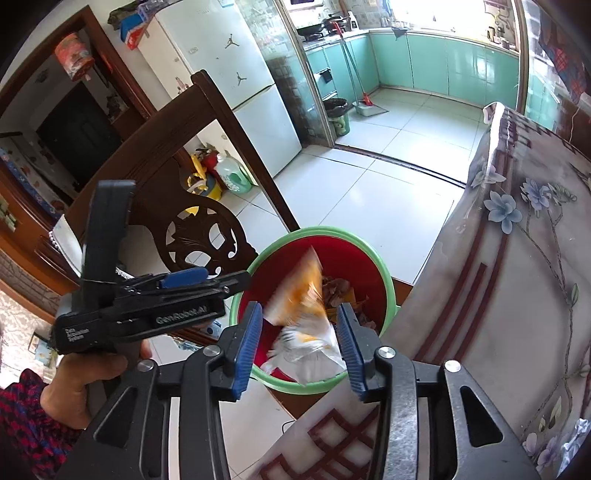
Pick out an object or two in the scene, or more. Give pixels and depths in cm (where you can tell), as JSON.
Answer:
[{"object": "bin", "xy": [376, 260], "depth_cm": 29.4}, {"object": "white fridge", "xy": [221, 66], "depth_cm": 92.1}, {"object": "blurred orange wrapper", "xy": [303, 291]}]

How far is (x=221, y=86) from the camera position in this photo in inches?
39.34

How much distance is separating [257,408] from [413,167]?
5.167ft

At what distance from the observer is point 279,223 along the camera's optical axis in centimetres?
134.3

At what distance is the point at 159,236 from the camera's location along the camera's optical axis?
34.2 cm

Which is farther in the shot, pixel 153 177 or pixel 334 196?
pixel 334 196

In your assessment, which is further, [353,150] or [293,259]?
[353,150]

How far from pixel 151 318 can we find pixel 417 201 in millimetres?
1269

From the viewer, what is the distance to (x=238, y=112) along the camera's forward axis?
116.2 centimetres

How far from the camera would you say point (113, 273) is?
104 mm

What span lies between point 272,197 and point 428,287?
35.0cm

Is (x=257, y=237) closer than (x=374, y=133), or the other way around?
(x=257, y=237)

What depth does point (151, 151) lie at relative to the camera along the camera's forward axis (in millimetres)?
288

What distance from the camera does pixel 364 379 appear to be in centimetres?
6.8

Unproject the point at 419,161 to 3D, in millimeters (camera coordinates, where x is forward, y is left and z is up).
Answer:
(1238, -790, 564)

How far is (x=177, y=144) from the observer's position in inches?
12.25

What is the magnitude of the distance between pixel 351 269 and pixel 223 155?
4.699 feet

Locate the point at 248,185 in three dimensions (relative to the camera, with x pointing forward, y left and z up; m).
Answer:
(1.587, 0.345, 0.461)
